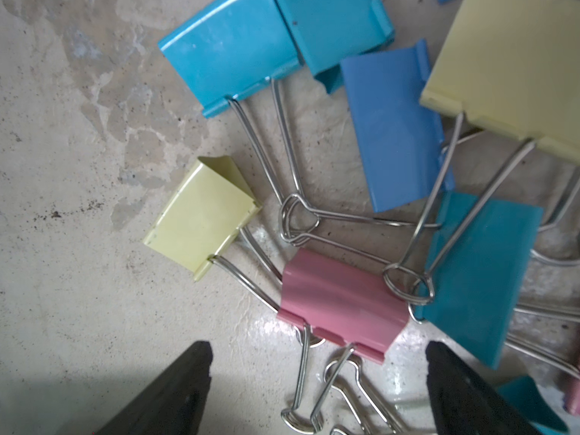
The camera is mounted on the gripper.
Q1. displacement to the binder clips at pixel (342, 303), fingertip origin, gripper axes
A1. right: 0.4 inches; up: 0.3 inches; forward: 0.7 inches

